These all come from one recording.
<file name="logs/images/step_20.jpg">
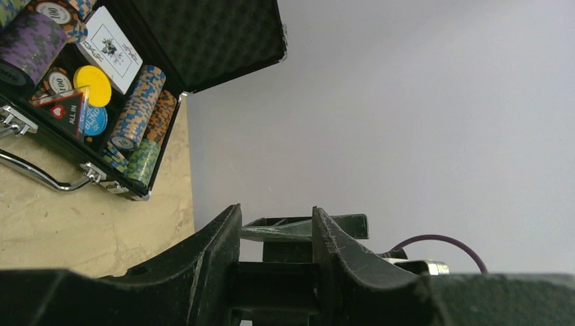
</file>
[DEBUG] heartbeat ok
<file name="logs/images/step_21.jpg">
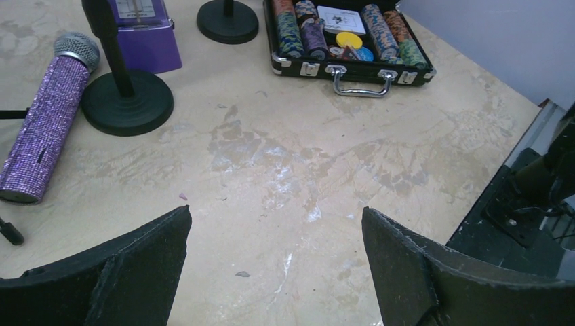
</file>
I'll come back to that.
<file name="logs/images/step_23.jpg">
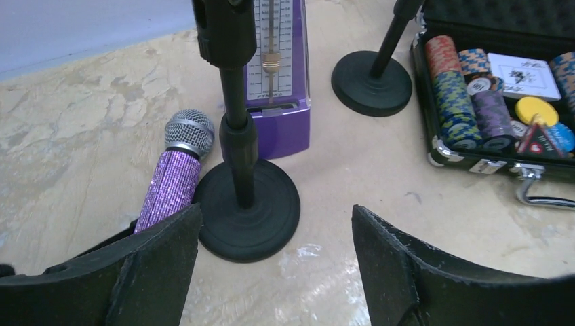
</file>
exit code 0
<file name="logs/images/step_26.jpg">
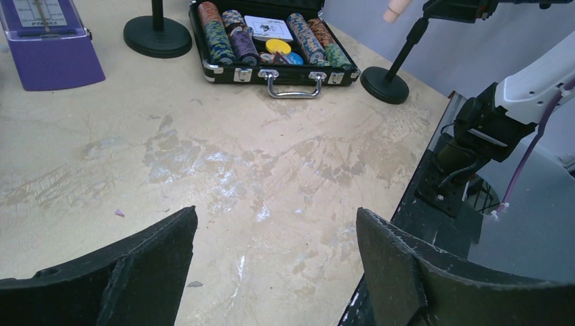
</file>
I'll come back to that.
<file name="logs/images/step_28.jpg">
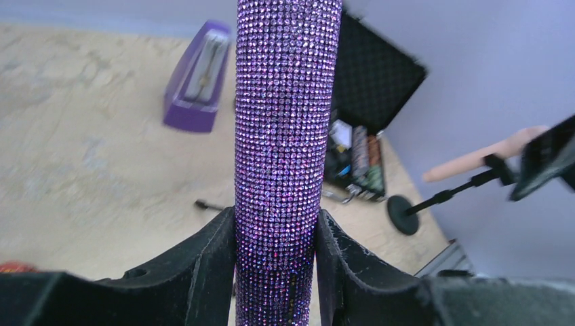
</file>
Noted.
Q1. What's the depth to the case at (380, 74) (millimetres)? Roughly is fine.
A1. 737

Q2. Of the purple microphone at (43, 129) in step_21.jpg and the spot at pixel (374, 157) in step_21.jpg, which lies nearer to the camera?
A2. purple microphone at (43, 129) in step_21.jpg

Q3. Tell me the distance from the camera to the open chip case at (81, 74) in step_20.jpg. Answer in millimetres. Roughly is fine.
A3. 338

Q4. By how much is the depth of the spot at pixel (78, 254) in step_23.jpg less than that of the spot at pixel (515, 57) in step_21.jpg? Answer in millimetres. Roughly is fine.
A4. 348

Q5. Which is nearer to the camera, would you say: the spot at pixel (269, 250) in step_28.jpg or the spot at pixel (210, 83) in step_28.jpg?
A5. spot at pixel (269, 250) in step_28.jpg

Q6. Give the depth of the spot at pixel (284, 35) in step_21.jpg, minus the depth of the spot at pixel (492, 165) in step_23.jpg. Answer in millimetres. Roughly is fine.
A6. 165

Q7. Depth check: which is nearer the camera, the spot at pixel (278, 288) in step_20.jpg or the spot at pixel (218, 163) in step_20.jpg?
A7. spot at pixel (278, 288) in step_20.jpg

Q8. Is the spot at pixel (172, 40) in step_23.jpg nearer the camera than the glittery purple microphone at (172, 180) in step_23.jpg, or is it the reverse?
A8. glittery purple microphone at (172, 180) in step_23.jpg

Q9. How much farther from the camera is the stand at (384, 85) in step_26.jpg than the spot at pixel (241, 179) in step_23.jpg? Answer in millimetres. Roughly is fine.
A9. 383

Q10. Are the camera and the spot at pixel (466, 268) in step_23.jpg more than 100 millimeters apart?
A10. No.

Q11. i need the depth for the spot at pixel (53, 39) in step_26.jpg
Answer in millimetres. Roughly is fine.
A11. 349

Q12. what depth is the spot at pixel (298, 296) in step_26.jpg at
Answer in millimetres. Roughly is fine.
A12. 313

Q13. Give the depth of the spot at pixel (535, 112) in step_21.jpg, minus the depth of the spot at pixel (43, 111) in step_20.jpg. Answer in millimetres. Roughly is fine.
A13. 303

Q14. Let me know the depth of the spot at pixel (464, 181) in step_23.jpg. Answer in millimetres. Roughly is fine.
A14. 340

